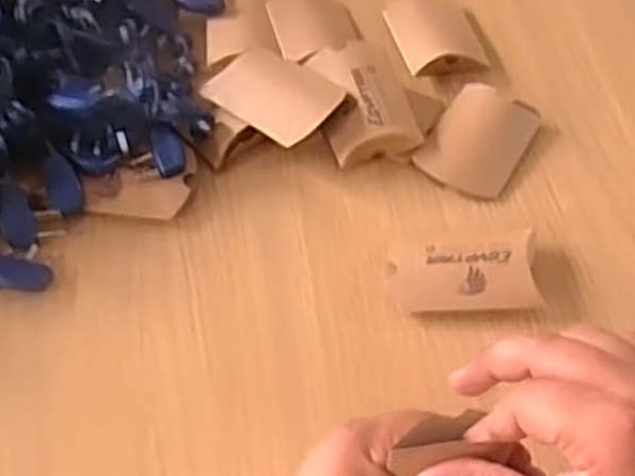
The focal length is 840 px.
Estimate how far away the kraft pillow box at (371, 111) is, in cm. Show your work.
Edge pixels: (353, 41), (388, 156)
Actual span ~ 7.8 cm
Span in pixels = sqrt((388 - 353)**2 + (156 - 41)**2) = 120 px
Distance = focal length * actual span / span in pixels = 840 * 7.8 / 120 = 54.6 cm
